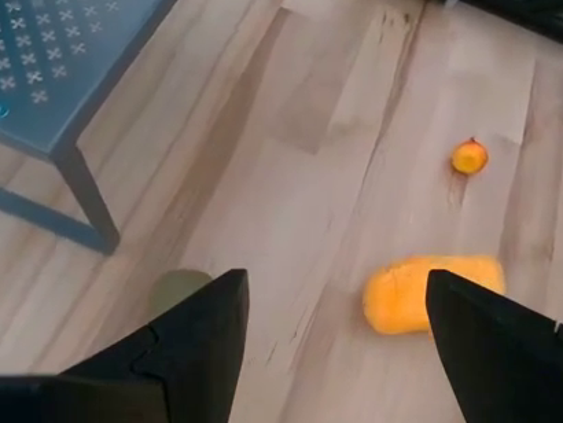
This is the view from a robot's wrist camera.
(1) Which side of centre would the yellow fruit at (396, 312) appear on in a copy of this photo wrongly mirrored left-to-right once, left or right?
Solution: Left.
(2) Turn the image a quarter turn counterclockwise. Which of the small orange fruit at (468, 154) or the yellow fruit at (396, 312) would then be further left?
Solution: The small orange fruit.
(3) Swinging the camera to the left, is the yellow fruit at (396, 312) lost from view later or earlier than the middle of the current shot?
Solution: Earlier.
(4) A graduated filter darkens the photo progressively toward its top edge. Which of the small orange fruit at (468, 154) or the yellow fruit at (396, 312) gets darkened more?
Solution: The small orange fruit.
